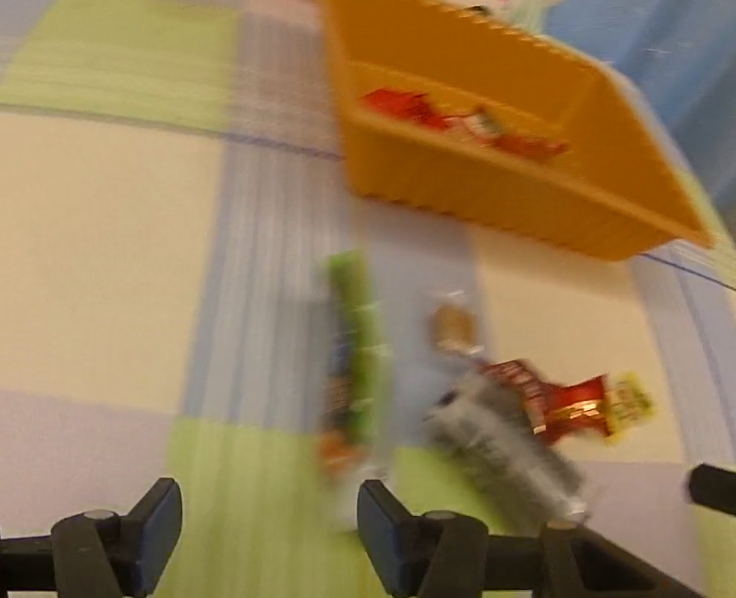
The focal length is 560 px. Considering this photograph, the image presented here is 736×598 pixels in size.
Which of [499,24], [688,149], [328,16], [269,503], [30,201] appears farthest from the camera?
[688,149]

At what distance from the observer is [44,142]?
10.15 inches

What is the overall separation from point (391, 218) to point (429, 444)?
0.438 ft

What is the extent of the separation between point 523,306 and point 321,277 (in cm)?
12.3

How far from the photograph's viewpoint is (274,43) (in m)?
0.39

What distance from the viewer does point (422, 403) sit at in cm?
25.0

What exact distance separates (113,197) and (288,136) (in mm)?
117

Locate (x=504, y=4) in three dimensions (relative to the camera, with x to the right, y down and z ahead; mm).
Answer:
(144, -290, 483)

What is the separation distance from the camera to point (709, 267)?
1.504ft

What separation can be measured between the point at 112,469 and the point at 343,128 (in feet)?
0.68

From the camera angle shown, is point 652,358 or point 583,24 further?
point 583,24

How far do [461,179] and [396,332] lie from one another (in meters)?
0.09

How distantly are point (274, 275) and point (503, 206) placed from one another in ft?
0.47

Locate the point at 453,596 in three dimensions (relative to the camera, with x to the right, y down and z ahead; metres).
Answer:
(0.014, 0.042, 0.072)

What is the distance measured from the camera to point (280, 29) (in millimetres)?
410

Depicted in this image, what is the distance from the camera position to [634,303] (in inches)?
14.48

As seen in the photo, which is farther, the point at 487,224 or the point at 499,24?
the point at 499,24

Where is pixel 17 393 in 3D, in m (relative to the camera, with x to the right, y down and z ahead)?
(-0.133, 0.034, 0.180)

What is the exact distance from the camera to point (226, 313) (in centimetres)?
23.8

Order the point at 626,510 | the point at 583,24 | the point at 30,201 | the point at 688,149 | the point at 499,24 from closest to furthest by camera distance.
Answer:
the point at 30,201, the point at 626,510, the point at 499,24, the point at 583,24, the point at 688,149

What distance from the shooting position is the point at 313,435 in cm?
22.0

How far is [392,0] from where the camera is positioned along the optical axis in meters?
0.38

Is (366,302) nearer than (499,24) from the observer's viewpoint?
Yes
